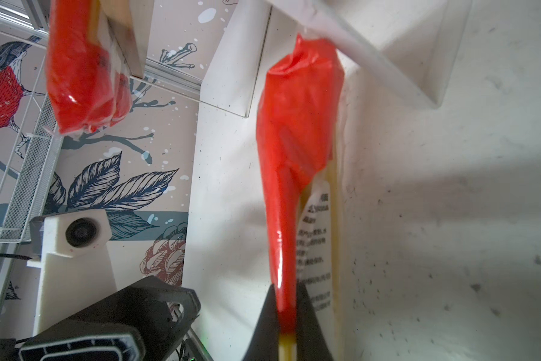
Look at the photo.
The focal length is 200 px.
**Which side of the fingers is the red spaghetti pack located at (87, 69) on, and how far over? Use cm.**
10.2 centimeters left

**How far past the fingertips, in the pointing direction, is the red spaghetti pack located at (87, 69)? Use cm.**
5.6 centimeters

**In this wrist-cam shot, should you move up or down to point straight at the red spaghetti pack located at (87, 69)?**
up

